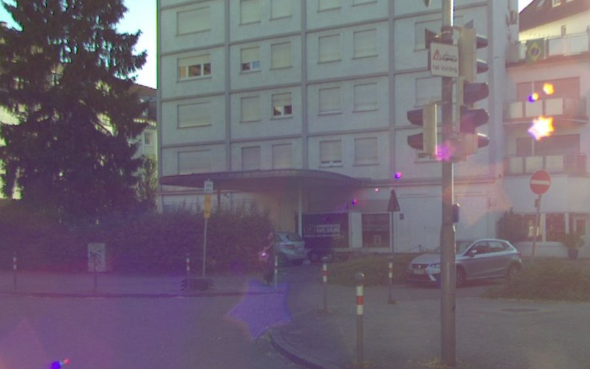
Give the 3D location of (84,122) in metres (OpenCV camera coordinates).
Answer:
(-8.26, -2.33, 26.44)

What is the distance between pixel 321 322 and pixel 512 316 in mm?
3291

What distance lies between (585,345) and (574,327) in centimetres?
154

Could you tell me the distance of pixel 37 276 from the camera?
1000 inches

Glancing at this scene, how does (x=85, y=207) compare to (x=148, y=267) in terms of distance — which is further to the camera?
(x=85, y=207)

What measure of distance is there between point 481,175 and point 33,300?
75.6ft

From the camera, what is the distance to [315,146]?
38.2 metres

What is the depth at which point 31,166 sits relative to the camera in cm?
2531

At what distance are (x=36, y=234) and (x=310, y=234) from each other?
528 inches

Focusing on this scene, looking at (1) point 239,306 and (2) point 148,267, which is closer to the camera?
(1) point 239,306

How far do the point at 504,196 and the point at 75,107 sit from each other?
22.0 meters

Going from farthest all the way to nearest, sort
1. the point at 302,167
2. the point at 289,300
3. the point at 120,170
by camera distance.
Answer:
the point at 302,167
the point at 120,170
the point at 289,300

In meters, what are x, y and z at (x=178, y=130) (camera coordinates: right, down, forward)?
(-7.42, -3.27, 42.74)

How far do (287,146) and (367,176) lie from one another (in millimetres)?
5296

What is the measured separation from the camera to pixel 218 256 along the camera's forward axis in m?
24.5

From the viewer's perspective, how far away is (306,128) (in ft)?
126

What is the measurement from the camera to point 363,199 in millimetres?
36612

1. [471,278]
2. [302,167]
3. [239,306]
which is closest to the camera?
[239,306]

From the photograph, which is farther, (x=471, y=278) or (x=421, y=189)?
(x=421, y=189)

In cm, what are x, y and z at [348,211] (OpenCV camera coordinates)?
(295, 151, 3703)

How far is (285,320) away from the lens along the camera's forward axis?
12241 millimetres

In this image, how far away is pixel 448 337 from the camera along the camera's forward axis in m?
9.12

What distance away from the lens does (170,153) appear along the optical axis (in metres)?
42.8
